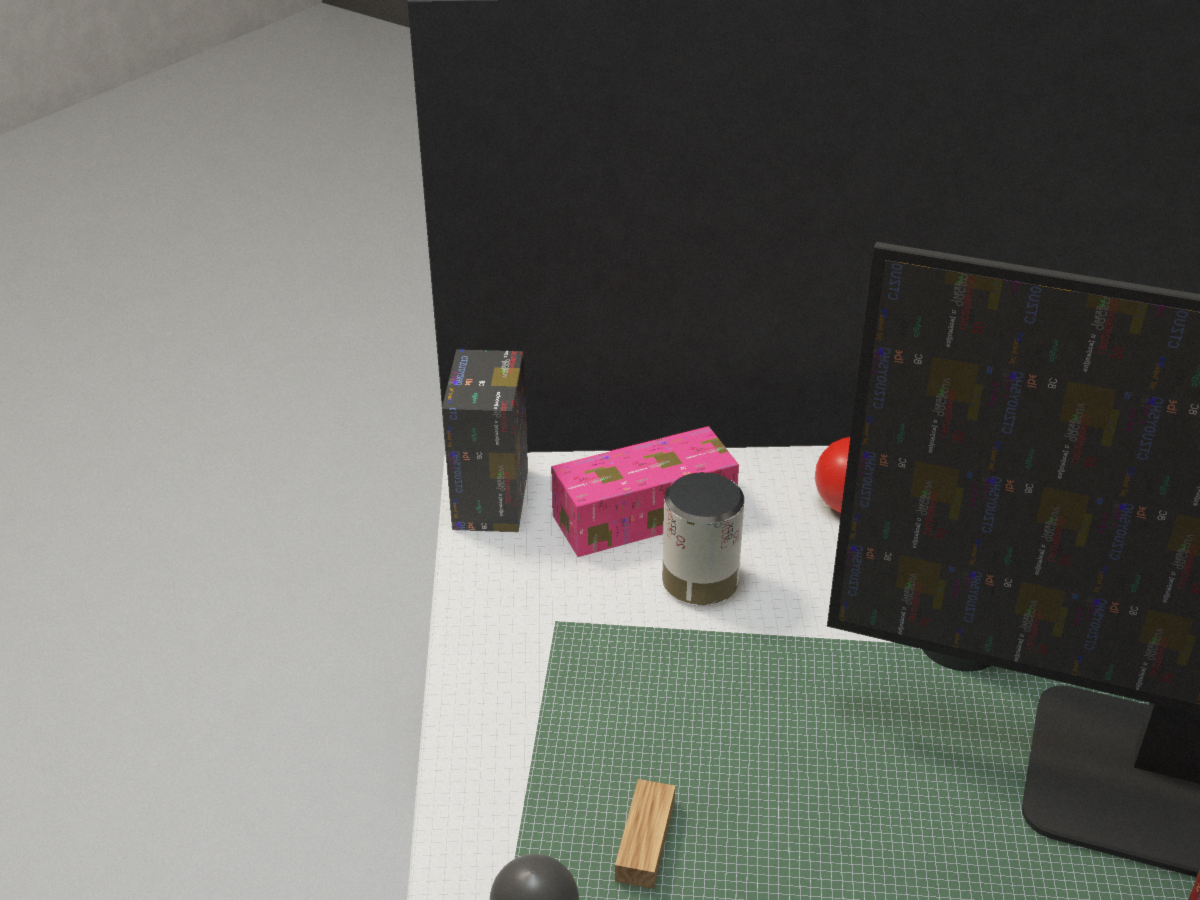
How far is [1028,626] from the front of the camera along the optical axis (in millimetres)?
1149

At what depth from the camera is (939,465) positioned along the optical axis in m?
1.090

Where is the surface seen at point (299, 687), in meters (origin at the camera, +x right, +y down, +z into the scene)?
(-0.522, 0.413, 2.525)

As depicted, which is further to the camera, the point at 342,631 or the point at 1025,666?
the point at 342,631

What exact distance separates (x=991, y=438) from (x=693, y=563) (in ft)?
1.205

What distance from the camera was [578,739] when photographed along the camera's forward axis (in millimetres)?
1249

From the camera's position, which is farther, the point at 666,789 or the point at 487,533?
the point at 487,533

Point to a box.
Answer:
(486, 440)

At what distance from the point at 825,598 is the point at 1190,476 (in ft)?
1.433

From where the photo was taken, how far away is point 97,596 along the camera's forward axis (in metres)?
2.712

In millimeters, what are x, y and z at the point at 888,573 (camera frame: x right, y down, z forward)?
(231, 99, 1167)

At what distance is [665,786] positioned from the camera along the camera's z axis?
118.2 centimetres

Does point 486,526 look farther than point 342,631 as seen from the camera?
No

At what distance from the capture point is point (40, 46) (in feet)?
14.179

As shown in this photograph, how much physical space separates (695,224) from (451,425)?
0.359 meters

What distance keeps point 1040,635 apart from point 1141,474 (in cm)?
17.7

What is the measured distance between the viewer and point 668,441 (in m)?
1.483

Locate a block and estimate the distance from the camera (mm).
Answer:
(645, 834), 1144 mm

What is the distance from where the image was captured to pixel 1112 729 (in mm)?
1243
